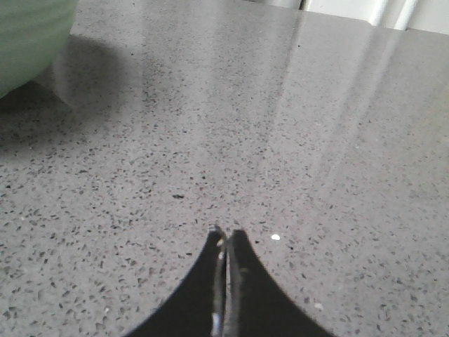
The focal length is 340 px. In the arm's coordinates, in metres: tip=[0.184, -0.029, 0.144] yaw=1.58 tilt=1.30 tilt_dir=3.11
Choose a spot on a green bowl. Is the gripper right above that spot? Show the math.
Green bowl: pixel (31, 35)
Where the gripper would land: (217, 314)
Error right in the picture ~ -0.107 m
Error up in the picture ~ 0.115 m
Picture right, in the arm's axes = (cos(yaw), sin(yaw)) = (cos(1.58), sin(1.58)) = (-0.009, 1.000)
Picture up, in the arm's axes = (-sin(yaw), cos(yaw)) = (-1.000, -0.009)
Move = error right * picture right + error up * picture up = -0.107 * (-0.009, 1.000) + 0.115 * (-1.000, -0.009) = (-0.114, -0.108) m
Target = tip + move = (0.184, -0.029) + (-0.114, -0.108) = (0.070, -0.137) m
Distance to move = sqrt((-0.114)**2 + (-0.108)**2) = 0.157 m
Lined up (within 0.02 m)? 0.157 >= 0.02, so no
